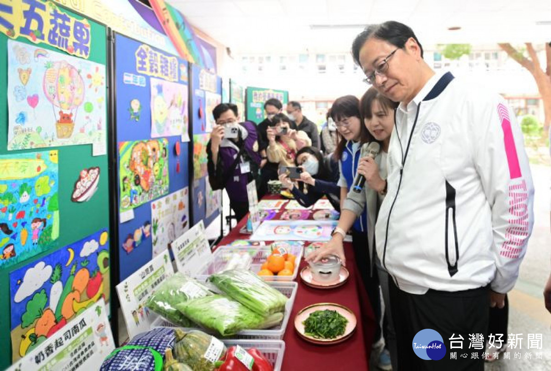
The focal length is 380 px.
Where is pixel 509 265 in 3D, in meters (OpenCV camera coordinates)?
(0.64, 0.22, 1.04)

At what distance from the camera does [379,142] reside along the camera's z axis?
1771 millimetres

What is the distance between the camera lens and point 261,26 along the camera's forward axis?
596cm

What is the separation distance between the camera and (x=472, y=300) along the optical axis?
42.0 inches

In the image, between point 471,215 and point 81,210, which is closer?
point 471,215

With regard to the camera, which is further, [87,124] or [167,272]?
[87,124]

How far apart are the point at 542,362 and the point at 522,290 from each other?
46.4 inches

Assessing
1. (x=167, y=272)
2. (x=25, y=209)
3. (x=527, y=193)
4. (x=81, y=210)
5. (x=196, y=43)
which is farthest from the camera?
(x=196, y=43)

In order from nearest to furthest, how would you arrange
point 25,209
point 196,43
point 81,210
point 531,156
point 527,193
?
point 527,193 → point 25,209 → point 81,210 → point 196,43 → point 531,156

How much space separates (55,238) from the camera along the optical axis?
6.37 ft

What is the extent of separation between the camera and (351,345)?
43.6 inches

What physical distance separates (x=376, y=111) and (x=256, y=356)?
1.11 m

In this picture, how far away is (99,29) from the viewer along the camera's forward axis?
2254 millimetres

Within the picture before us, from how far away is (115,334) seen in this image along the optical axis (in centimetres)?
244

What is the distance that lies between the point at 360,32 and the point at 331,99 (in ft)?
32.1

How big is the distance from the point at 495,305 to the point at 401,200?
45cm

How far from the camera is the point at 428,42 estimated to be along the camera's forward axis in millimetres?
7508

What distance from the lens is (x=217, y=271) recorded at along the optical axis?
1681mm

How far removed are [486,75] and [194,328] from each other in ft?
38.2

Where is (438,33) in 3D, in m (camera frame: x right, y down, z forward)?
(2.86, -2.67, 6.63)

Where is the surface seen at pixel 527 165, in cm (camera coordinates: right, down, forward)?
(68, -5, 102)

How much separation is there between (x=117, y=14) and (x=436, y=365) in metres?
3.61

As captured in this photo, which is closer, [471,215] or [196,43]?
[471,215]
